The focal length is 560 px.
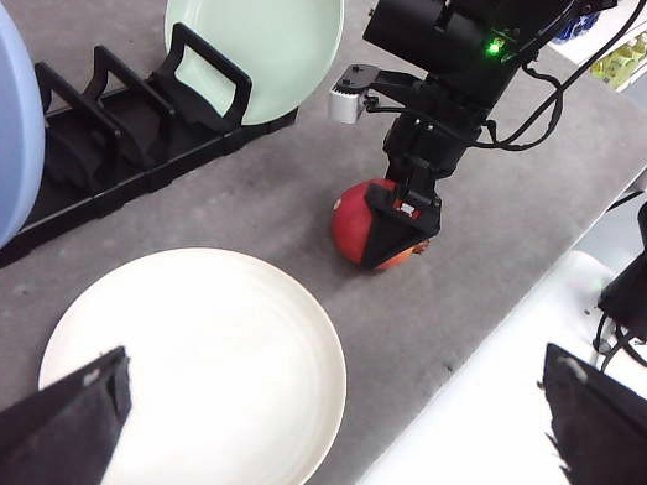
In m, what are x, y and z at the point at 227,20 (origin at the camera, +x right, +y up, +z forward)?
(-0.101, 0.233, 0.586)

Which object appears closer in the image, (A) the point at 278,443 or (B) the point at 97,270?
(A) the point at 278,443

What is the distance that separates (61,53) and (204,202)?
0.246 m

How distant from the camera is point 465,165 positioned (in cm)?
65.9

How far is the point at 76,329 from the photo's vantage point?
392 mm

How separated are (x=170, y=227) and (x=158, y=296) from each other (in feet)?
0.269

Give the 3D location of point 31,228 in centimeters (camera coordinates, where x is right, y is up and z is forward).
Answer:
(-22.2, 1.1, 43.7)

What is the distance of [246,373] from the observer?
0.424m

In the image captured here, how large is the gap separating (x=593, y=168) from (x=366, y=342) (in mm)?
441

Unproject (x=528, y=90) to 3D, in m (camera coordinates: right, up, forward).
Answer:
(0.300, 0.222, 0.811)

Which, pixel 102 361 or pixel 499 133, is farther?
pixel 499 133

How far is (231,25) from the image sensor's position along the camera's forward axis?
585 millimetres

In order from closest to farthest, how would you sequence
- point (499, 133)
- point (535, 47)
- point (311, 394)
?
point (535, 47) → point (311, 394) → point (499, 133)

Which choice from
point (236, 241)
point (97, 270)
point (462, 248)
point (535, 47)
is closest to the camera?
point (535, 47)

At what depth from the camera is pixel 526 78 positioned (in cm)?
83.1

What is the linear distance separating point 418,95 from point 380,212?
9.8cm

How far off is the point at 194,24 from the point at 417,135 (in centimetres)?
29.8

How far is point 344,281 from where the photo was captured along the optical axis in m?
0.506

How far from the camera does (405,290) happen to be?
51.7 cm

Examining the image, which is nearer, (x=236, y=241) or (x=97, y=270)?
(x=97, y=270)

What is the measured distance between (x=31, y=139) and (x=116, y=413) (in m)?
0.272

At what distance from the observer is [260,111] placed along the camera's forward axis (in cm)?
56.0

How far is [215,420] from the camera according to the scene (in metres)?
0.396
